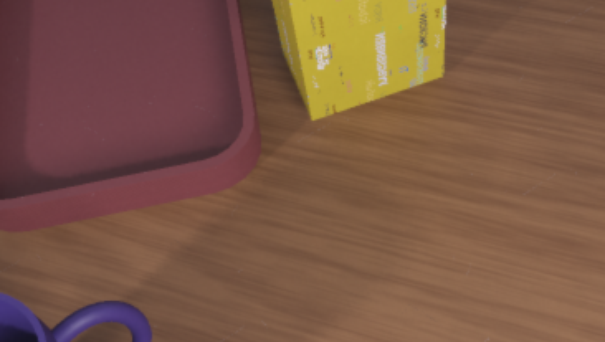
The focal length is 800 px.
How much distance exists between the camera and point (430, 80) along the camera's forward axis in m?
0.545

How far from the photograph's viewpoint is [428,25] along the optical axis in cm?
49.9

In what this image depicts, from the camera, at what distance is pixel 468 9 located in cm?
57.9

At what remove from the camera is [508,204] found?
0.486m

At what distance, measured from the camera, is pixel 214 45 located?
1.920ft
